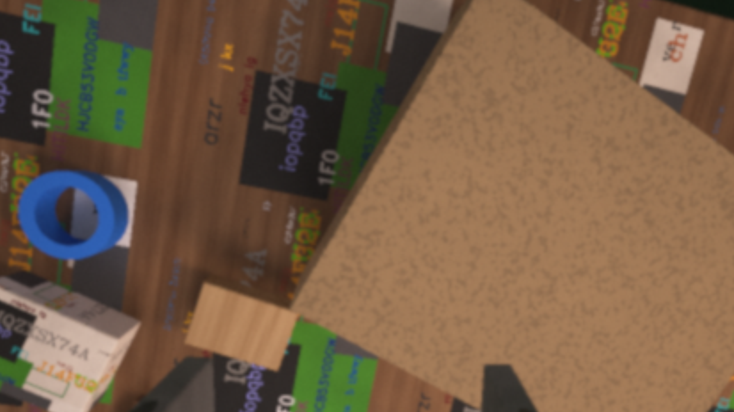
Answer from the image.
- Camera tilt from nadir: 6 deg
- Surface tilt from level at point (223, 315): 0 deg
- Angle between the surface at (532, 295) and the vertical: 90 deg
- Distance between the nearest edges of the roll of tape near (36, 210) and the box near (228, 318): 5.4 centimetres
